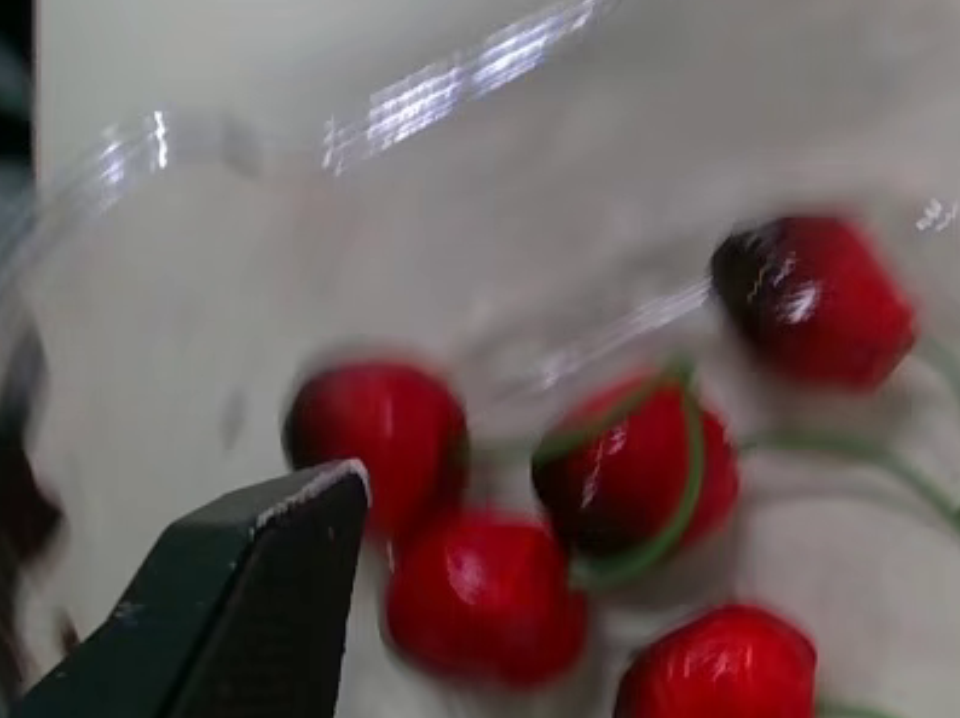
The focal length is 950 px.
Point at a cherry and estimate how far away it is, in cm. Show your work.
Pixel: (487, 605)
Edges: (390, 582), (586, 612)
Size in pixels = √((586 - 390)² + (612 - 582)²) = 198 px
True size ≈ 3.0 cm
Distance from the camera = focal length · true size / size in pixels = 950 · 3.0 / 198 = 14.4 cm
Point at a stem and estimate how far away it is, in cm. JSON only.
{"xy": [830, 711], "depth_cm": 15.0}
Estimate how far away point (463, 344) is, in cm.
17.1
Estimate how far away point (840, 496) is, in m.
0.16
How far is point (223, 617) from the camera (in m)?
0.07
